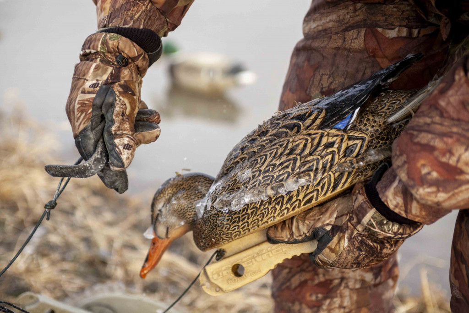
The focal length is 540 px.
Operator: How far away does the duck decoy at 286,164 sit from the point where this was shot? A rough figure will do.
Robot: About 554 mm.
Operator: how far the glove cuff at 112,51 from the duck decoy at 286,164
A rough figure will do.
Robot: About 226 mm.
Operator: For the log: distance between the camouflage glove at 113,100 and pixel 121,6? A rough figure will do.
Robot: About 125 mm.
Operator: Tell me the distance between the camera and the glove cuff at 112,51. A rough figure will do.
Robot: About 590 mm.
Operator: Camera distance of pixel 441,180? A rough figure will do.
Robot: About 452 mm.
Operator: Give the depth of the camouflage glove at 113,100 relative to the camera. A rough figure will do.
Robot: About 580 mm.
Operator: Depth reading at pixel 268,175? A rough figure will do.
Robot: About 559 mm.
